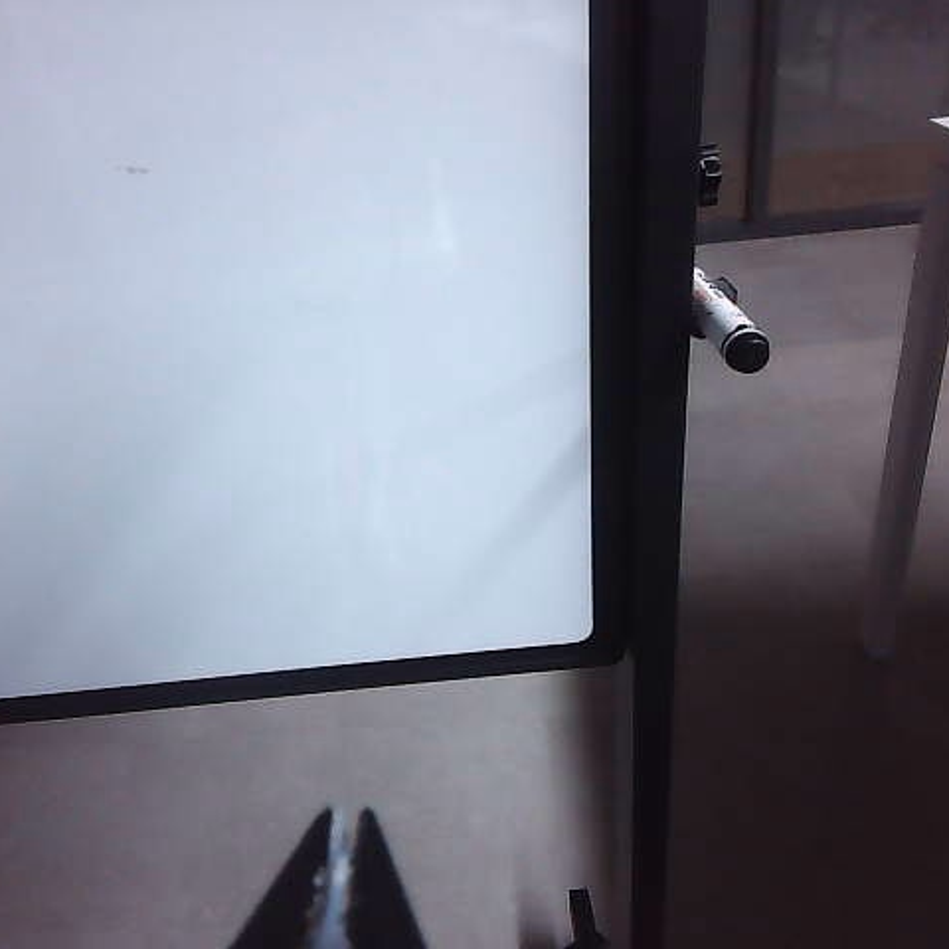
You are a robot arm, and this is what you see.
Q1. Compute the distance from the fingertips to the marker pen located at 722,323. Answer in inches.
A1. Approx. 11.3 inches

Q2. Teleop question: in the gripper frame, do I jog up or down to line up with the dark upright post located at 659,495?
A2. Down

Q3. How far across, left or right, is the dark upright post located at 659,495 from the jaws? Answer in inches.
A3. 4.1 inches right

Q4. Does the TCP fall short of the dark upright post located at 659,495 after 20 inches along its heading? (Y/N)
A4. N

